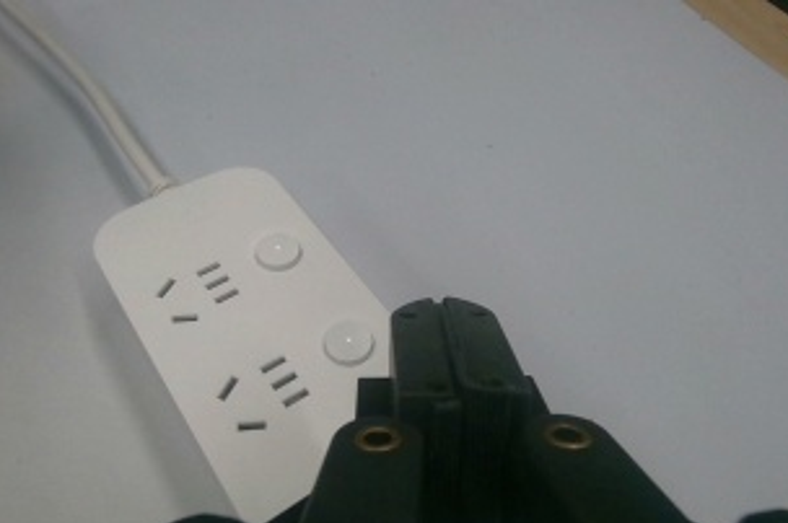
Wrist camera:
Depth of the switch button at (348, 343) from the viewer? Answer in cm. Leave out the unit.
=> 16.7
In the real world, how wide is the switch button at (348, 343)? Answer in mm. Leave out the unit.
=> 15
